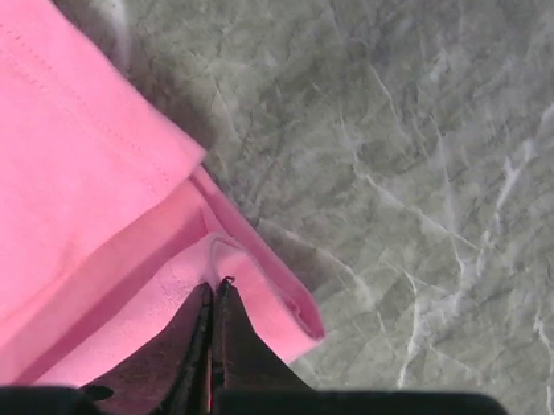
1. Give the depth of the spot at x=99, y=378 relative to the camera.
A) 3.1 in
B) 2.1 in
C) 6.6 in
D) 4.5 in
A) 3.1 in
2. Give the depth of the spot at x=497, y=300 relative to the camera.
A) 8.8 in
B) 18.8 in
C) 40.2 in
A) 8.8 in
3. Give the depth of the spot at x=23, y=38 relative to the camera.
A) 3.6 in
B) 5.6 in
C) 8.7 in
B) 5.6 in
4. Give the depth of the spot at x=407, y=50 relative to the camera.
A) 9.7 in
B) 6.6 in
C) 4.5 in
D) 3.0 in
B) 6.6 in
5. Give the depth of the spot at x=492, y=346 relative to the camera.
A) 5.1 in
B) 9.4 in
B) 9.4 in
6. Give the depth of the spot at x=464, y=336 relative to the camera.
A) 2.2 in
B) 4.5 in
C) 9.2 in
C) 9.2 in
